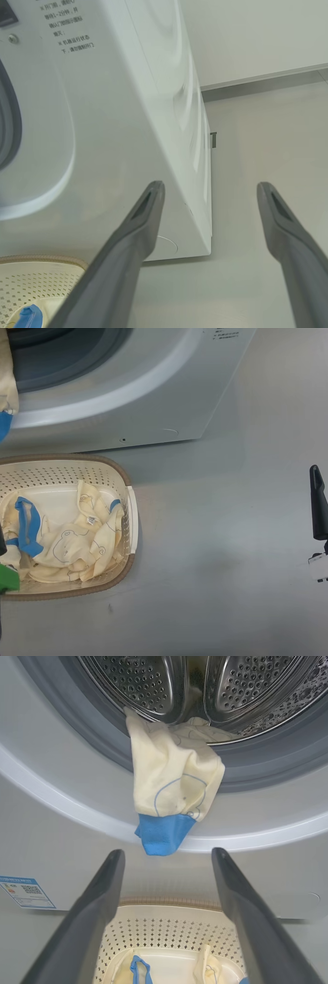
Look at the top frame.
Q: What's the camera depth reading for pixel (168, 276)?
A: around 48.8 centimeters
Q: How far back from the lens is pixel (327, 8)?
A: around 67.8 centimeters
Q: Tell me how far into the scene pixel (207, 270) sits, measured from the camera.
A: around 46.8 centimeters
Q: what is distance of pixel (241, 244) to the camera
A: around 48.4 centimeters
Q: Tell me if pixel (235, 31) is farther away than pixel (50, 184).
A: yes
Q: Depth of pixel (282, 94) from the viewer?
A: around 86.3 centimeters
